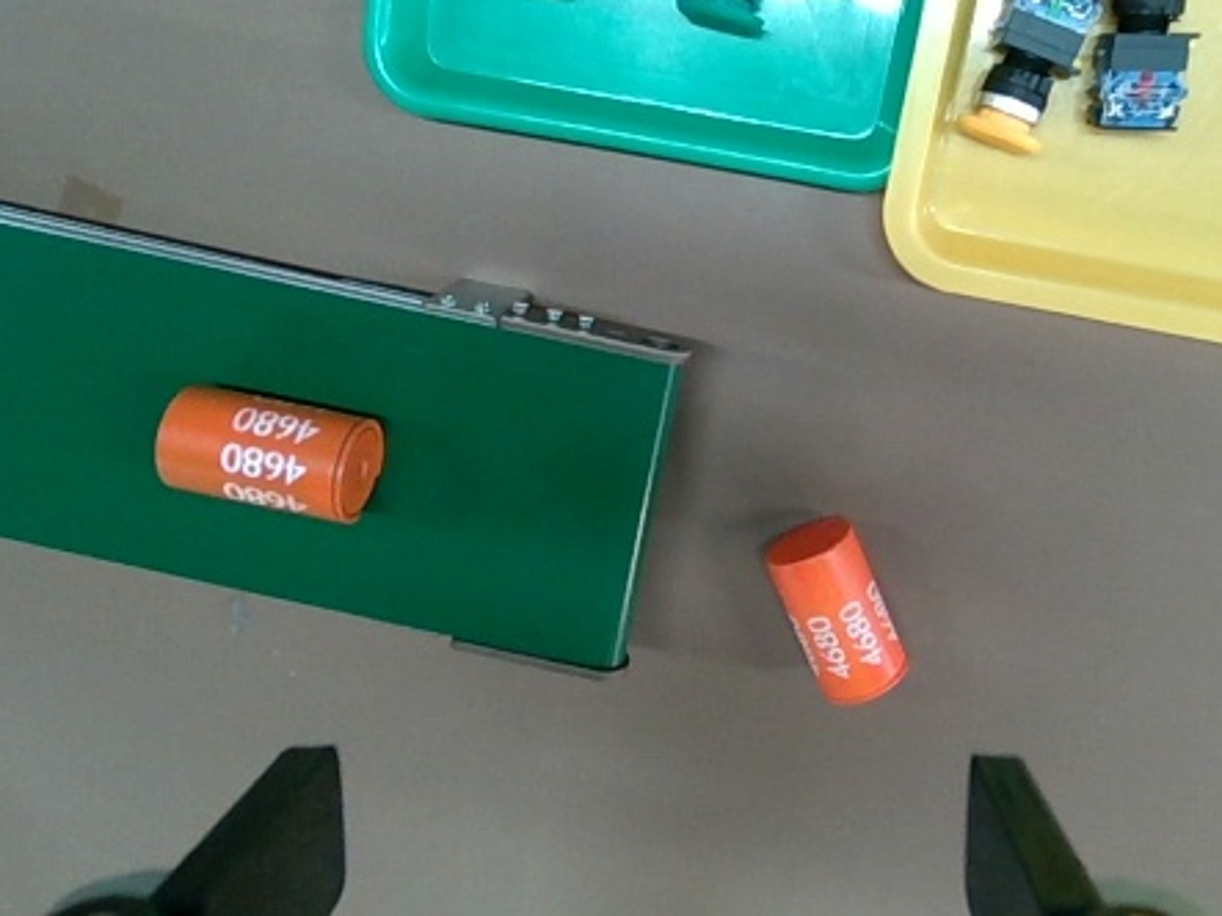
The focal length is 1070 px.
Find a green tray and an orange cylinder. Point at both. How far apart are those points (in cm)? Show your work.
Green tray: at (602, 64), depth ≈ 49.0 cm
Orange cylinder: at (235, 445), depth ≈ 44.4 cm
Gap in the image plane ≈ 22.7 cm
Depth gap = 49.0 − 44.4 = 4.6 cm
Distance = √(gap in the image plane² + depth gap²) = √(22.7² + 4.6²) = 23.2 cm
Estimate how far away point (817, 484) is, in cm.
53.9
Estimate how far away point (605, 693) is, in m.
0.578
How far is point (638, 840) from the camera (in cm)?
60.2
